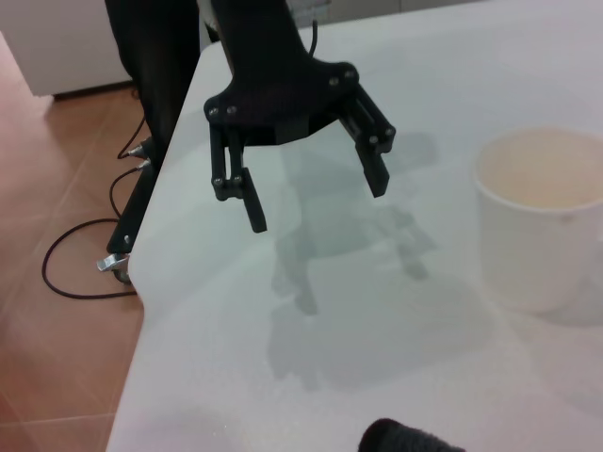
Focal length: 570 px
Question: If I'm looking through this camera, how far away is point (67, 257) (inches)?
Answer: 63.4in

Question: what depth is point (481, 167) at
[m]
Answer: 0.296m

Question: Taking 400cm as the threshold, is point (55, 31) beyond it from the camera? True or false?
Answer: false

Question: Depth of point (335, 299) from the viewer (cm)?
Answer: 36.6cm

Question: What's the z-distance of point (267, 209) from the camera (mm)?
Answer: 445mm

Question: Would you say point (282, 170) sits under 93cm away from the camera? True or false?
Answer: true

